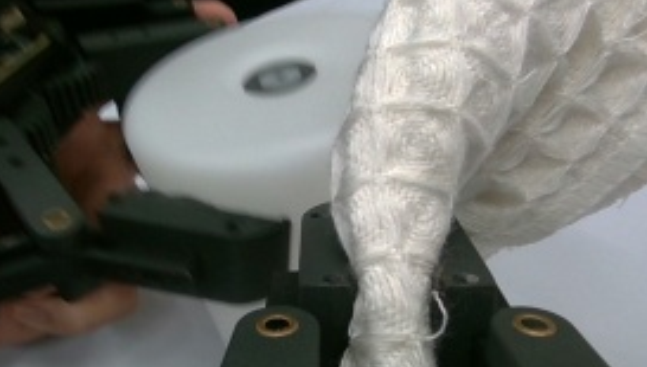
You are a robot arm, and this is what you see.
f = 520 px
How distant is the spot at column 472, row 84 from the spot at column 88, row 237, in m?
0.098 metres
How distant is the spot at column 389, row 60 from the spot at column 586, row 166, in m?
0.044 metres
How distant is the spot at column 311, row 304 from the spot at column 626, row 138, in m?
0.065 metres
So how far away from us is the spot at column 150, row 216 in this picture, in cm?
12.3 centimetres
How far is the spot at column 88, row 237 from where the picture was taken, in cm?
12.7 centimetres
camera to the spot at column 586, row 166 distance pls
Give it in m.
0.097 metres
